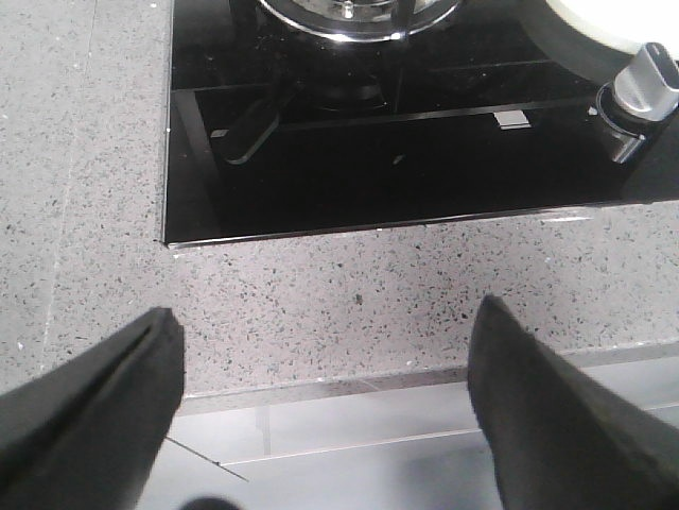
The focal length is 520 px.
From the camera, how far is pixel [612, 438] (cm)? It's 7.0cm away.
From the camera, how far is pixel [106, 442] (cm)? It's 7.9cm away.
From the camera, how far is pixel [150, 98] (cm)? It's 36.0cm away.
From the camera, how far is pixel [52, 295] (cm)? It's 28.9cm away.
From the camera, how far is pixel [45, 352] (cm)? It's 27.4cm away.
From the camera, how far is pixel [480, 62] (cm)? It's 37.7cm away.
